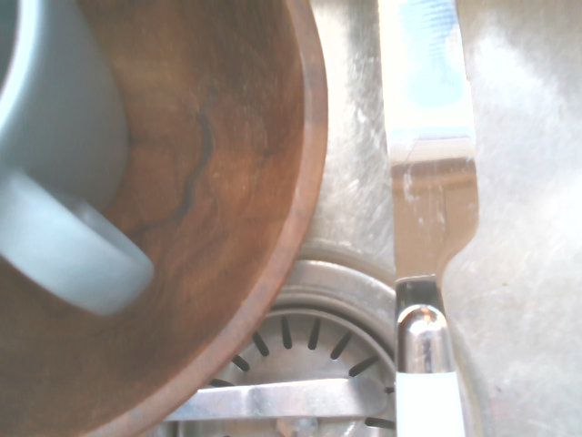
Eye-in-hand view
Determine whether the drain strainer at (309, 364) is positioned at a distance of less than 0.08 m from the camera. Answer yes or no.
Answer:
No.
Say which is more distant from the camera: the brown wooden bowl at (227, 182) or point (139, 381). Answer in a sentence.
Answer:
As for the brown wooden bowl at (227, 182) and point (139, 381), the farther away is the brown wooden bowl at (227, 182).
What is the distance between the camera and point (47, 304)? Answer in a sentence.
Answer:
Point (47, 304) has a depth from the camera of 0.164 m.
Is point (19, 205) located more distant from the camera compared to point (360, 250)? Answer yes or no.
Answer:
No.
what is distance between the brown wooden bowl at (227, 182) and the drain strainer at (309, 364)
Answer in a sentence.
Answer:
Between the brown wooden bowl at (227, 182) and the drain strainer at (309, 364), the distance is 0.061 m.
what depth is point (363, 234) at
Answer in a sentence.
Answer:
The camera is separated from point (363, 234) by 0.167 m.
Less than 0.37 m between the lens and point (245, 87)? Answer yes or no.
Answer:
Yes.
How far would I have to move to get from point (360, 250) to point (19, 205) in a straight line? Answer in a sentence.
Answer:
The real-world distance between point (360, 250) and point (19, 205) is approximately 0.102 m.
